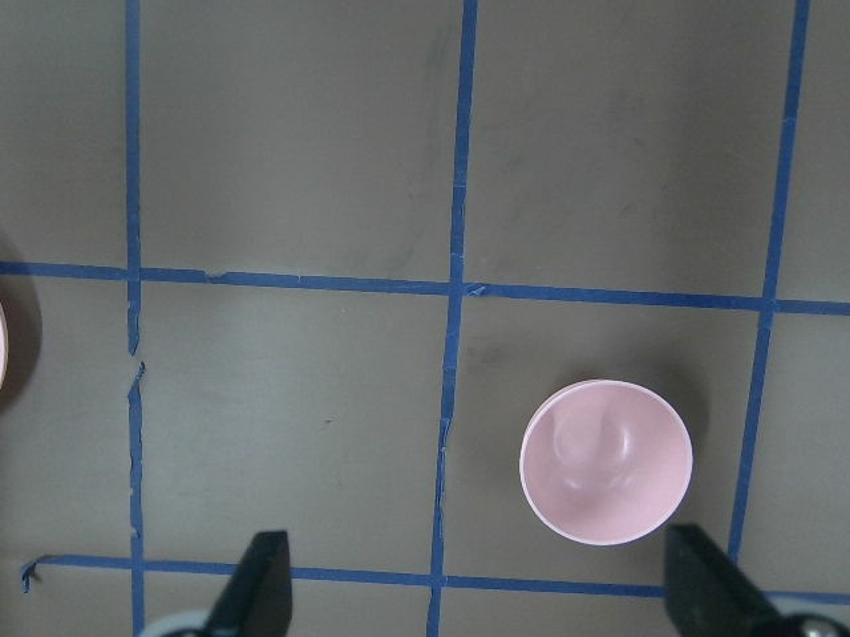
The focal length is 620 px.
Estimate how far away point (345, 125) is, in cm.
44.8
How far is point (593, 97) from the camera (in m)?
0.443
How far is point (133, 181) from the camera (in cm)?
45.6
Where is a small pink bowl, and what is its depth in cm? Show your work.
Position in the image: (606, 458)
Endpoints: (605, 380), (605, 544)
Size in pixels = 544 - 380 = 164 px
Actual size ≈ 11.7 cm
Distance = focal length · actual size / size in pixels = 620 · 11.7 / 164 = 44.2 cm
